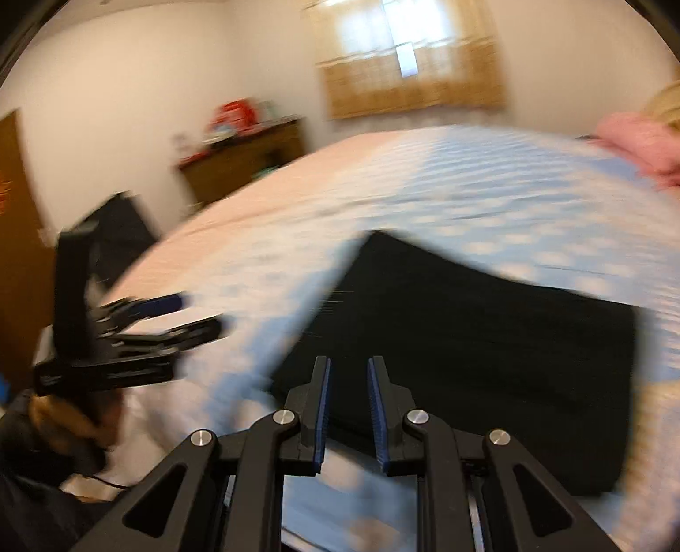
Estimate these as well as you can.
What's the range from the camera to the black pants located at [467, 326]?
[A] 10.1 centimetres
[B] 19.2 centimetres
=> [B]
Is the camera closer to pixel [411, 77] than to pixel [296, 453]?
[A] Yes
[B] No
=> [B]
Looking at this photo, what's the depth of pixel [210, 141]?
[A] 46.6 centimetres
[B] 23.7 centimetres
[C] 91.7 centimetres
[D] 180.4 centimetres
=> [D]
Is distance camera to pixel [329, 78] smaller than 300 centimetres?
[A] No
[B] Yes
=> [B]
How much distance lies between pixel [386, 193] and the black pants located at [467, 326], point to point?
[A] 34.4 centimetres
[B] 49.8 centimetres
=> [A]
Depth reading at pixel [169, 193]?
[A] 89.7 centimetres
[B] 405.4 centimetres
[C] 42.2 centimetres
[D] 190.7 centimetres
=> [D]
